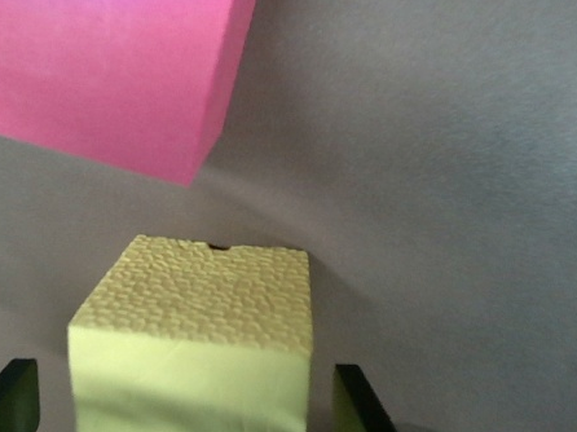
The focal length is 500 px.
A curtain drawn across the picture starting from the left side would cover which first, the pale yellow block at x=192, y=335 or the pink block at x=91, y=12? the pink block
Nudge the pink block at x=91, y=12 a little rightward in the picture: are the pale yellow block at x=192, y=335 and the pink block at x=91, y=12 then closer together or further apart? closer together
